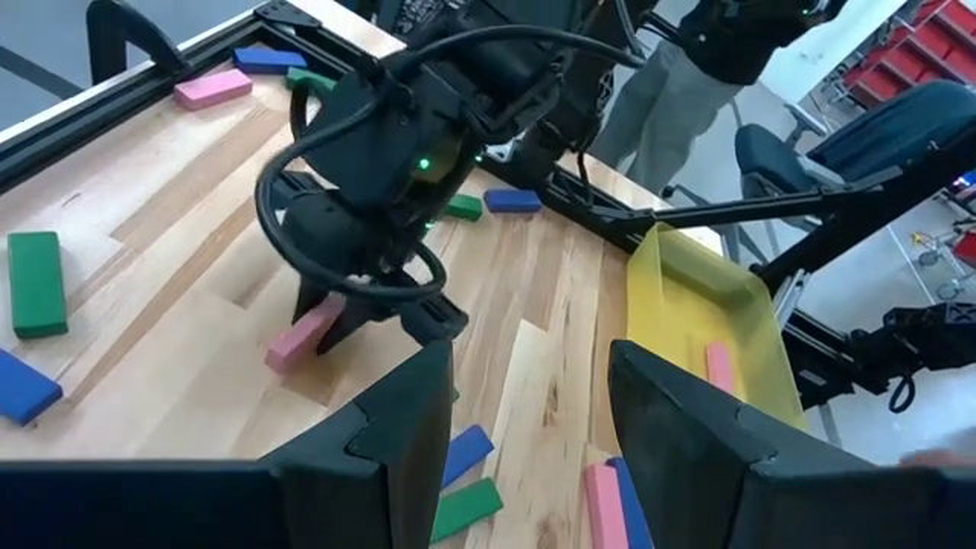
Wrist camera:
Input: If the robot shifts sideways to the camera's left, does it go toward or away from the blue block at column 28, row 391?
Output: Toward.
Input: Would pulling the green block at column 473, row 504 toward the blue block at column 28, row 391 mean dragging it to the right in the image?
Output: No.
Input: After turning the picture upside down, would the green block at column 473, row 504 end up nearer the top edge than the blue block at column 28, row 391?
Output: Yes.
